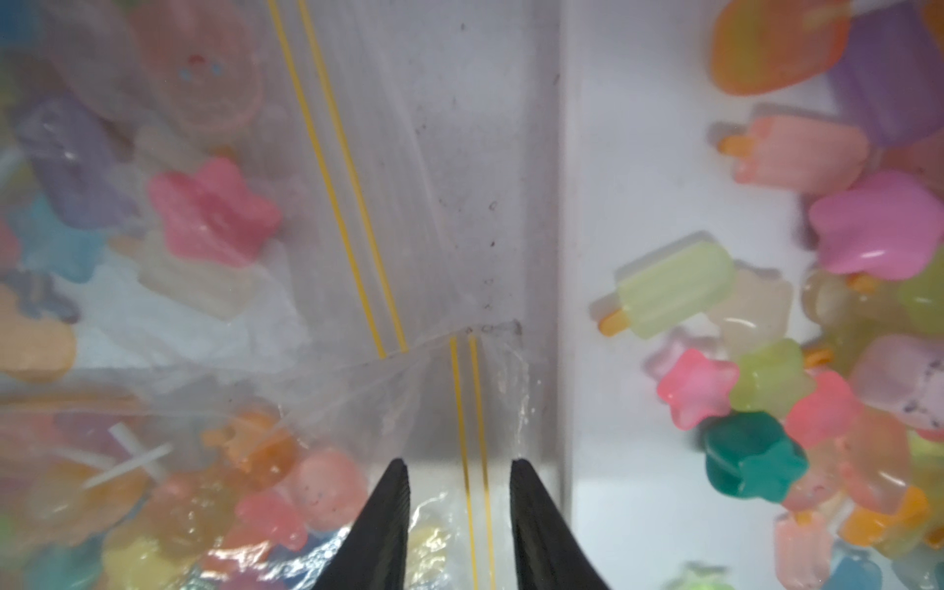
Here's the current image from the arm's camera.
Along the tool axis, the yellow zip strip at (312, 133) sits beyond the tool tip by 2.1 cm.
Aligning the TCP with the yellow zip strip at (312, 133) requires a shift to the left.
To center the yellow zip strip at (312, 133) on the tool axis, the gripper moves 3.5 cm to the left and 8.4 cm up.
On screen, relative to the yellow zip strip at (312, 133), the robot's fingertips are lower.
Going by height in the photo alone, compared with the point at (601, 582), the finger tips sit higher.
